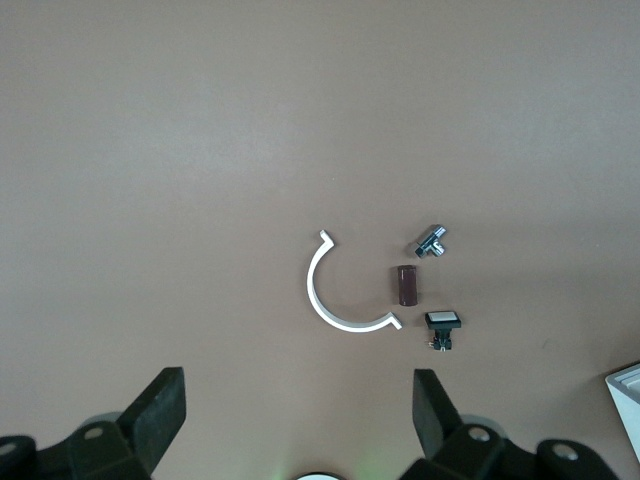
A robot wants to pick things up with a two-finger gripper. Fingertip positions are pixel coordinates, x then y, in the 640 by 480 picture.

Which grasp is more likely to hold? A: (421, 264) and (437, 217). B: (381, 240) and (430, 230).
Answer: A

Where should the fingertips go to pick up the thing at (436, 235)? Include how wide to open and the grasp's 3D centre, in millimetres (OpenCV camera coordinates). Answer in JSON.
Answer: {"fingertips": [[413, 260], [444, 220]], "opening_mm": 78, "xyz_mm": [167, -6, 612]}

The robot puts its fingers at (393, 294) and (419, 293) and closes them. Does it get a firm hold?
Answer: Yes

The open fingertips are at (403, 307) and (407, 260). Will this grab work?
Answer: Yes

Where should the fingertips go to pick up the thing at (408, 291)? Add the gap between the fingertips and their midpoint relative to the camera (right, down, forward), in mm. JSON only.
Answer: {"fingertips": [[392, 284], [420, 284]], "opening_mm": 46, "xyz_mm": [134, 65, 624]}

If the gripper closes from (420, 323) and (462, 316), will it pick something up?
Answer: Yes

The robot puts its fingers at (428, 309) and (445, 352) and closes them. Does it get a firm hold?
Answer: Yes

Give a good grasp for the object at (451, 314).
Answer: [[422, 330], [465, 321]]

